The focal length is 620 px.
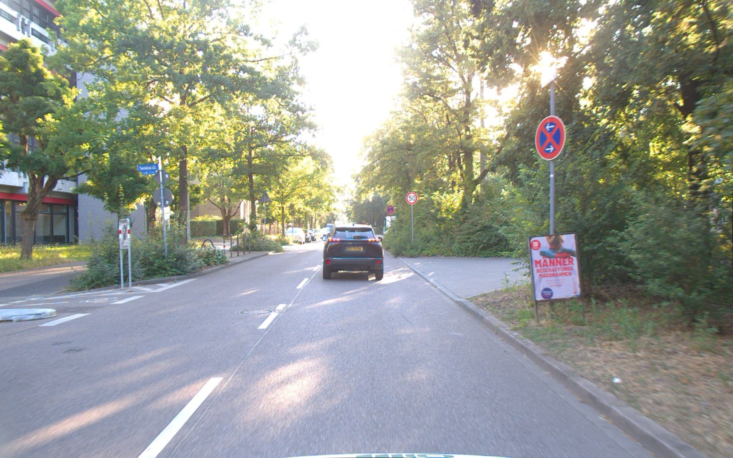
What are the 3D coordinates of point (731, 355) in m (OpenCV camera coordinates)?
(3.64, 1.26, 6.24)

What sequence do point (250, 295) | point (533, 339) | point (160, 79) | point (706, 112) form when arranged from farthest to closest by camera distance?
1. point (160, 79)
2. point (250, 295)
3. point (533, 339)
4. point (706, 112)

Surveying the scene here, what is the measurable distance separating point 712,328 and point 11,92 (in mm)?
24450

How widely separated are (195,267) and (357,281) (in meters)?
5.55

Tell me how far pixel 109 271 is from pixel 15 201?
2641cm

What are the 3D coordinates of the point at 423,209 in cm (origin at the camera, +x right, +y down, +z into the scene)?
(307, -91, 3724)

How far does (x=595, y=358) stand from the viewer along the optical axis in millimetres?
6558

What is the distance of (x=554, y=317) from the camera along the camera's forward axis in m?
8.70

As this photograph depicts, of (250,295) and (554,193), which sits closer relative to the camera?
(554,193)

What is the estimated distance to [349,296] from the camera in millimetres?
13613

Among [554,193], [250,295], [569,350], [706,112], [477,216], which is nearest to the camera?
[706,112]

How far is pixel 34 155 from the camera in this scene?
22.0m

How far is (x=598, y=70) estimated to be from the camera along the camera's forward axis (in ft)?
34.1

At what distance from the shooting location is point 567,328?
27.2 ft

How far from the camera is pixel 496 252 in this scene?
89.1ft

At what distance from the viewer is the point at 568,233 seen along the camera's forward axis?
32.9ft

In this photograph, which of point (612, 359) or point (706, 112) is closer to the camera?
point (706, 112)

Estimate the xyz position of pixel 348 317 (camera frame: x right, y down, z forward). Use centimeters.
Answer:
(-40, 150, 1053)

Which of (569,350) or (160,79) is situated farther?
(160,79)

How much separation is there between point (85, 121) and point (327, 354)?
16.8 meters

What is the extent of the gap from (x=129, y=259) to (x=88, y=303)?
406 centimetres

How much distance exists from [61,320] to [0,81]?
16.0 metres

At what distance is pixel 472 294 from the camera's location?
1352 cm
